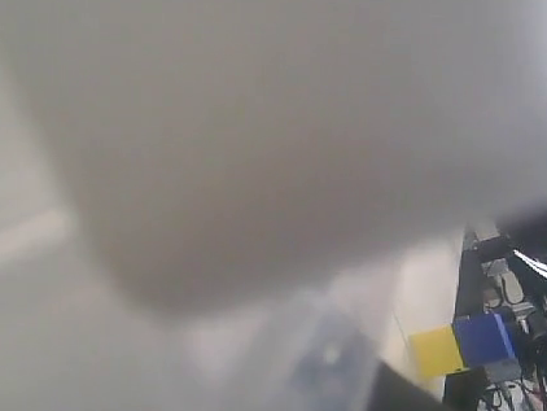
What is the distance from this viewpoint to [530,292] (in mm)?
1004

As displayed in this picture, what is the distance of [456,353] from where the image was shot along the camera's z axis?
0.828m

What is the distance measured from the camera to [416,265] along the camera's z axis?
3.399 feet

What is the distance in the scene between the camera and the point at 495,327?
32.05 inches

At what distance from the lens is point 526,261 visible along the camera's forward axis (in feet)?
3.282

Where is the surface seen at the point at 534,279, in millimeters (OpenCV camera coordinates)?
(389, 109, 991)

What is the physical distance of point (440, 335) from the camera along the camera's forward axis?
0.841 metres

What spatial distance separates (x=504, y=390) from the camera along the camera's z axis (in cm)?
112.6

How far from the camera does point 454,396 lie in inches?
43.46

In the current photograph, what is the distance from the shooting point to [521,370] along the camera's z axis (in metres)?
1.024
